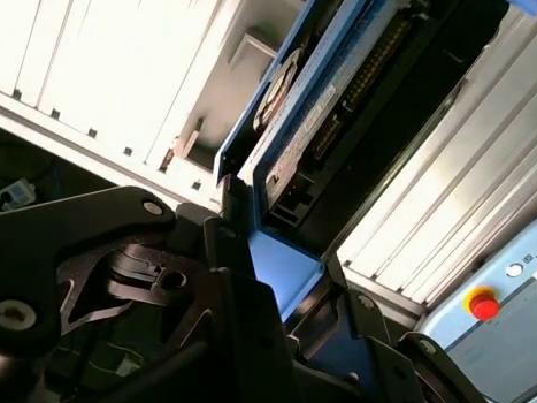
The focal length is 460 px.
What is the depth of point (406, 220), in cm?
50.8
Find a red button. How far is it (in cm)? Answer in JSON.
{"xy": [484, 306], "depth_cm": 50.1}
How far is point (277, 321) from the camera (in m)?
0.091
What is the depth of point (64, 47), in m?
0.424
